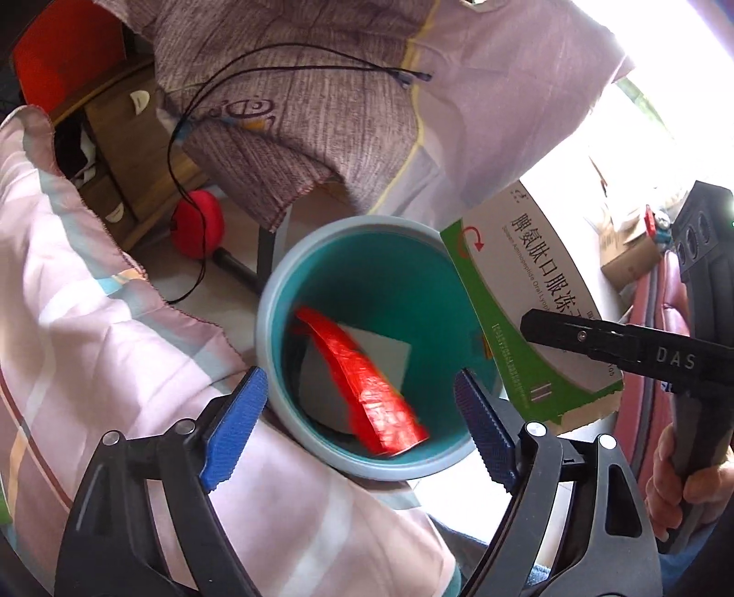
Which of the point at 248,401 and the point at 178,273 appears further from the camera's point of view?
the point at 178,273

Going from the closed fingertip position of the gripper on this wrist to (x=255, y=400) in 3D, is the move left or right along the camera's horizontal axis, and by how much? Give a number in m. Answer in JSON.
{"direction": "left", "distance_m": 0.040}

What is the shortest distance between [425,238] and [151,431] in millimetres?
273

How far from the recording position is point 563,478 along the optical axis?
0.054m

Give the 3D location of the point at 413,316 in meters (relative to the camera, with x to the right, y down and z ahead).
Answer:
(0.074, 0.025, 0.380)

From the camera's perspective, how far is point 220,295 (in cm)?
61.1

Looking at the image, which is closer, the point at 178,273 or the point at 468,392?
the point at 468,392

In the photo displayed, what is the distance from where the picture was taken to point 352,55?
0.914ft

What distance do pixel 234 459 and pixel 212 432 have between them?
16 mm

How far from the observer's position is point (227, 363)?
0.510 feet

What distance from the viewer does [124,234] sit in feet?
1.451

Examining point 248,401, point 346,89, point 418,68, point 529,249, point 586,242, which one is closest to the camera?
point 248,401

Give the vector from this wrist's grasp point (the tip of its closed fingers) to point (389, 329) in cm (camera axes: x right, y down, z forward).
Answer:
(4.7, 1.4, 30.2)

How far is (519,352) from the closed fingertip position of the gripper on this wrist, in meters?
0.099

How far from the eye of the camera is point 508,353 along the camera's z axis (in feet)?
0.508

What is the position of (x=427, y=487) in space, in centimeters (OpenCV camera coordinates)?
(16.6, 45.9, 55.9)

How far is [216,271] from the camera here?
63.1 cm

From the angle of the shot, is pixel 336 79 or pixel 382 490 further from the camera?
pixel 336 79

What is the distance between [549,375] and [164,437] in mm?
184

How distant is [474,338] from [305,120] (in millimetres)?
290

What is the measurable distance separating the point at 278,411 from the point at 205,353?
69mm

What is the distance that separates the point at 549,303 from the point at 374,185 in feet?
0.775

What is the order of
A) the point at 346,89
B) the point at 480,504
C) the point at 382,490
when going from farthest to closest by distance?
the point at 480,504 → the point at 346,89 → the point at 382,490

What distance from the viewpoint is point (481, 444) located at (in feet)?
0.265

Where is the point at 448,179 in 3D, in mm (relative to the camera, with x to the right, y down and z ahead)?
(145, -192, 413)

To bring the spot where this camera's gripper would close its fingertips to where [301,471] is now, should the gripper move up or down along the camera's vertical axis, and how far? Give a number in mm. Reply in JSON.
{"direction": "down", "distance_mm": 55}

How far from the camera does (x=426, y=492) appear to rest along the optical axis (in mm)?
554
